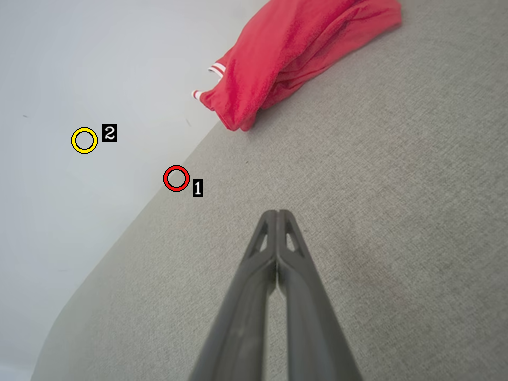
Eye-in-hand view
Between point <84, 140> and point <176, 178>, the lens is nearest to point <176, 178>.
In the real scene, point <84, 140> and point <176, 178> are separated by 304 mm, point to point.
